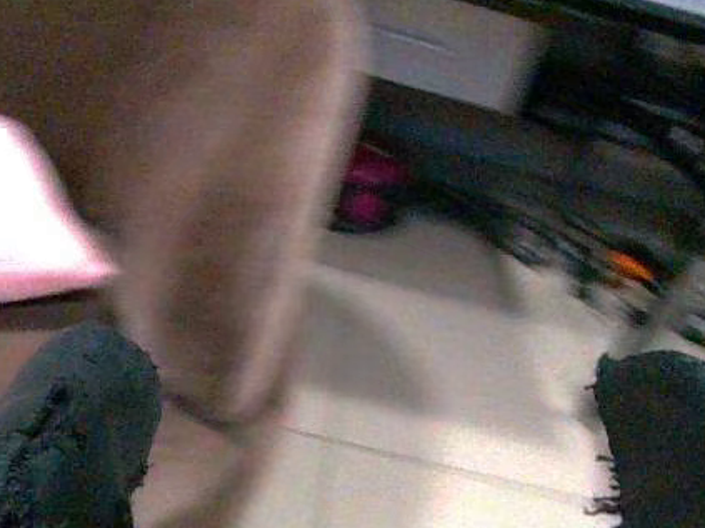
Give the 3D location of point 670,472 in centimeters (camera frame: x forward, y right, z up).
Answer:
(8.3, 3.9, -2.5)

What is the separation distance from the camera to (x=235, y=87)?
539 mm

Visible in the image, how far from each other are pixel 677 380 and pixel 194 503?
488 millimetres

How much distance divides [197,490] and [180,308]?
14.4cm

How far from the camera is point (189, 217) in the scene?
1.655 ft

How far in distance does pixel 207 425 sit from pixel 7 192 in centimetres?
25.5

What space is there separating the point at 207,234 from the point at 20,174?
0.213 m

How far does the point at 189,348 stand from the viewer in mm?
519

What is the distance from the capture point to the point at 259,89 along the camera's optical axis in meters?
0.531

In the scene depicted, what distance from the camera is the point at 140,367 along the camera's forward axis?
94mm

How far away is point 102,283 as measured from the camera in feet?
1.937

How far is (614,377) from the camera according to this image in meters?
0.117

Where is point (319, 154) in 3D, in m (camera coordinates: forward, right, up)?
(0.520, -0.026, 0.082)

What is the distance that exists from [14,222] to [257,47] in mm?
241

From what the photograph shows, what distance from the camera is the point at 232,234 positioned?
0.489 meters

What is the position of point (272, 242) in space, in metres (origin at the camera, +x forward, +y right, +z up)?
(0.491, -0.058, 0.015)

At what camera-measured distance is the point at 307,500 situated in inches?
38.37
